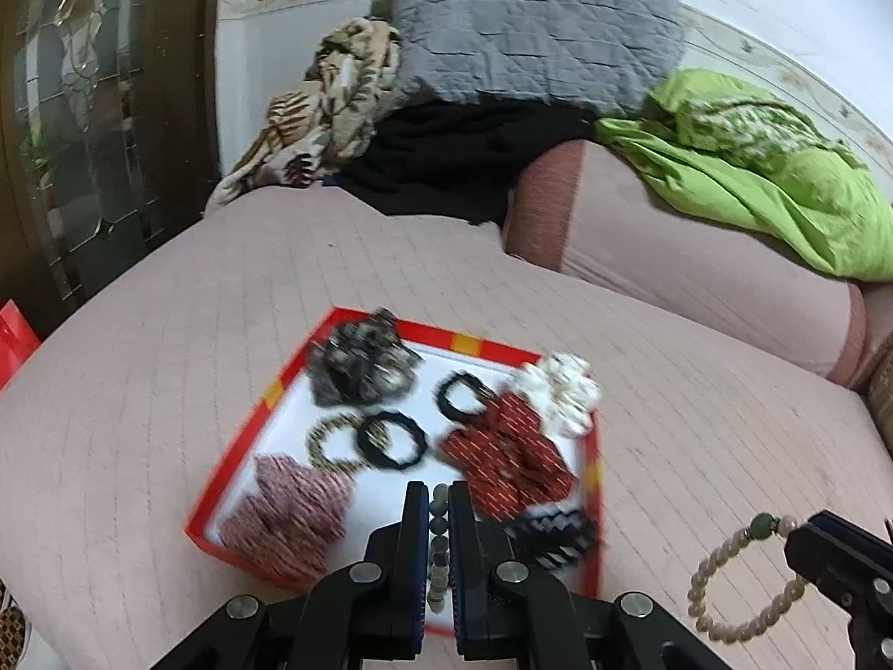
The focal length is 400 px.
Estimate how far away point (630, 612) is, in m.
0.062
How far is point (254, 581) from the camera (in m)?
0.218
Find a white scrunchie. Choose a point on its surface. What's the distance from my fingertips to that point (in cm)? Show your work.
Where the fingertips would meet: pixel (439, 494), depth ≈ 13.1 cm
White scrunchie: pixel (555, 385), depth ≈ 33.3 cm
Forward = object depth − fingertip depth = 33.3 − 13.1 = 20.2 cm
Right of the fingertips ≈ 10.0 cm
Down from the fingertips ≈ -3.9 cm
Distance = √(forward² + right² + down²) = √(20.2² + 10.0² + (-3.9)²) = 22.9 cm
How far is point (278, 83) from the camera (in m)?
0.786
